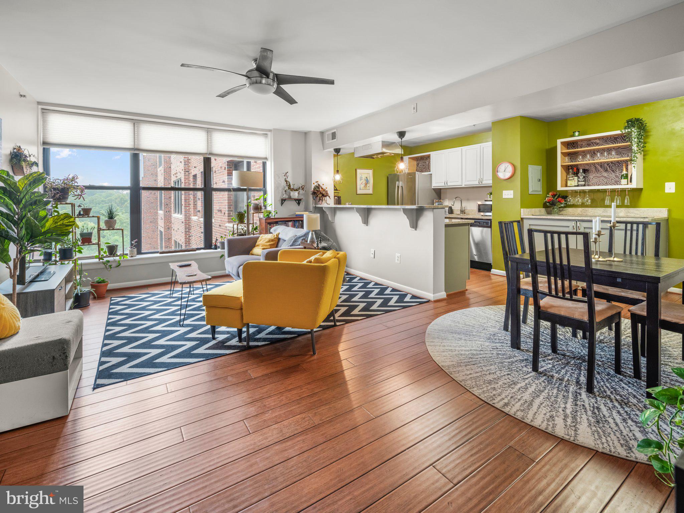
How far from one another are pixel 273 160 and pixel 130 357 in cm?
454

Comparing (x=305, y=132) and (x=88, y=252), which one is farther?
(x=305, y=132)

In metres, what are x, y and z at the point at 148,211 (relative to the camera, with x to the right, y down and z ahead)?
(-3.05, -0.71, 5.73)

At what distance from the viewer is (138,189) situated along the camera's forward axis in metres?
5.62

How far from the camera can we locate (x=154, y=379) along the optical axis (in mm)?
2492

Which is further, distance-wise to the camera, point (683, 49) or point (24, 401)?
point (683, 49)

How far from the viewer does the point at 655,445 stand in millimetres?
809

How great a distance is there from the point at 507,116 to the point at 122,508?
528 centimetres

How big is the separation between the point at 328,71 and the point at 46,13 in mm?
2349

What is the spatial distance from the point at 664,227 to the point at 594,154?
1.41 metres

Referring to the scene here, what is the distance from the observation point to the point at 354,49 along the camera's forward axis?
331 cm

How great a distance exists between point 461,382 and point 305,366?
108 cm

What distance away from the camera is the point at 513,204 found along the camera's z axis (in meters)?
5.64

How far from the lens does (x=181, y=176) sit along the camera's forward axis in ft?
19.9

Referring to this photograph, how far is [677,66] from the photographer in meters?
2.95

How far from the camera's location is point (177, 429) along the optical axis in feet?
6.31

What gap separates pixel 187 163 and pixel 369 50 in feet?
13.1

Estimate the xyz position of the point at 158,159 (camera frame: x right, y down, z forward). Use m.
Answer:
(-2.92, -1.55, 5.78)

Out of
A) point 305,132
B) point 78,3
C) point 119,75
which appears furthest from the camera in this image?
point 305,132

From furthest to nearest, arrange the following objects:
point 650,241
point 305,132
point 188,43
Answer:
1. point 305,132
2. point 650,241
3. point 188,43

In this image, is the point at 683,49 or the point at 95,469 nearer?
the point at 95,469

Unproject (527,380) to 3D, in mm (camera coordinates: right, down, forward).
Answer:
(1218, 815, 2389)

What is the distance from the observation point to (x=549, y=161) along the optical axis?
5883mm
